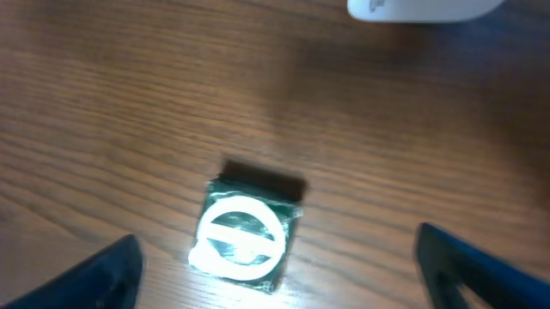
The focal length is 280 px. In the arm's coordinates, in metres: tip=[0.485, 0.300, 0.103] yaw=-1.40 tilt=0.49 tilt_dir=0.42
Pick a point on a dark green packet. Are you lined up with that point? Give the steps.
Dark green packet: pixel (249, 180)
Spot straight below the gripper: (289, 215)
Offset right in the image ≈ -0.031 m
Offset up in the image ≈ 0.020 m
Image right, in the arm's axes = (cos(yaw), sin(yaw)) = (cos(-1.40), sin(-1.40)) = (0.170, -0.985)
Image up, in the arm's axes = (-sin(yaw), cos(yaw)) = (0.985, 0.170)
Move = offset right · image right + offset up · image up = -0.031 · (0.170, -0.985) + 0.020 · (0.985, 0.170) = (0.014, 0.034) m
New position = tip + move = (0.485, 0.300) + (0.014, 0.034) = (0.499, 0.334) m
Length of the move = √(0.014² + 0.034²) = 0.037 m
Lined up (within 0.02 m)? 0.037 ≥ 0.02, so no
